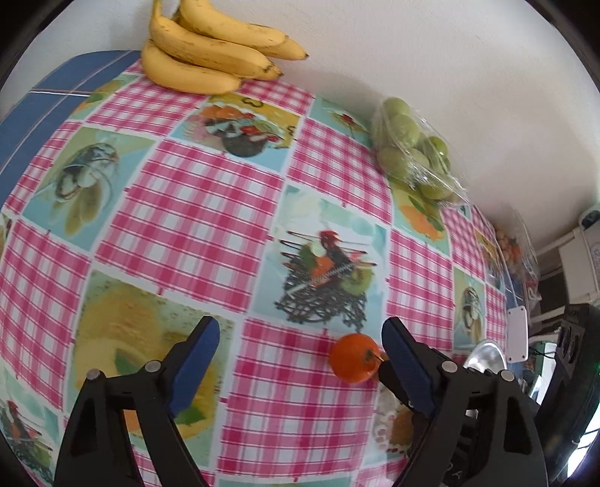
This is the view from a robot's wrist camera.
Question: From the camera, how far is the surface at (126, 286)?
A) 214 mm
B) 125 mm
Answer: B) 125 mm

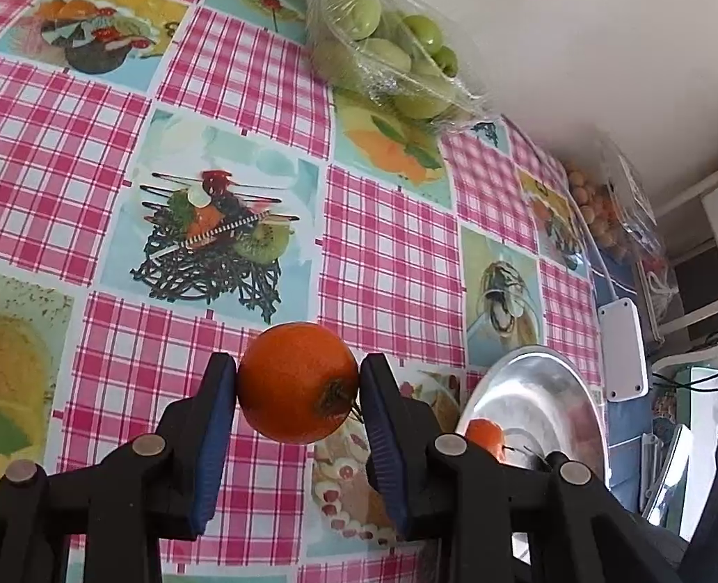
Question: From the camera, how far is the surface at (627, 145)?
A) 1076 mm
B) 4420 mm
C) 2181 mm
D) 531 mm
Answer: D) 531 mm

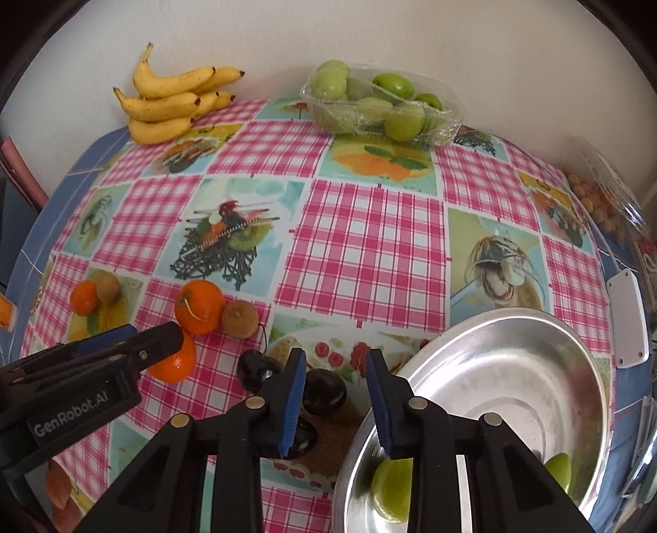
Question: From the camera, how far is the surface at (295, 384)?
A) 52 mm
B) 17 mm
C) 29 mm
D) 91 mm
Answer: D) 91 mm

